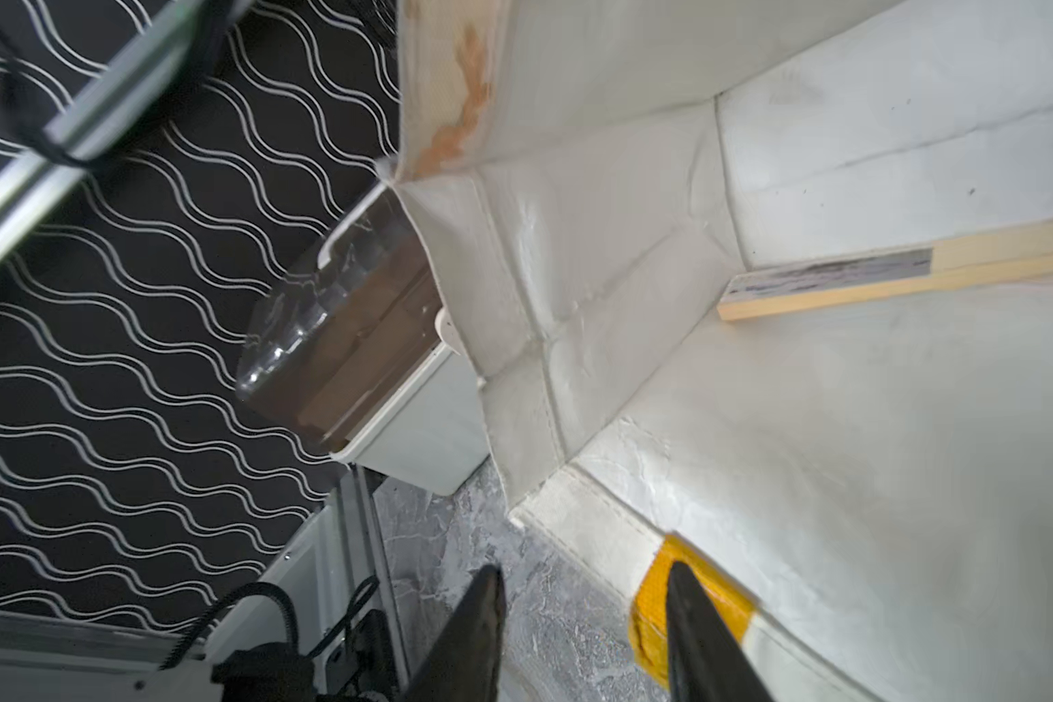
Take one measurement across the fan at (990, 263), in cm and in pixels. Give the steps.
True span ~ 2.3 cm
Edge pixels: (985, 231), (993, 283)
Span in pixels = sqrt((993 - 985)**2 + (283 - 231)**2) = 53 px
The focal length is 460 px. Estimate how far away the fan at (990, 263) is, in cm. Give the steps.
Distance = focal length * true span / span in pixels = 460 * 2.3 / 53 = 20.0 cm
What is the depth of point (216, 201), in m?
0.438
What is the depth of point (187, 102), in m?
0.403
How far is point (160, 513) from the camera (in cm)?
50.6
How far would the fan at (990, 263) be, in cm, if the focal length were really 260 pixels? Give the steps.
Distance = focal length * true span / span in pixels = 260 * 2.3 / 53 = 11.3 cm
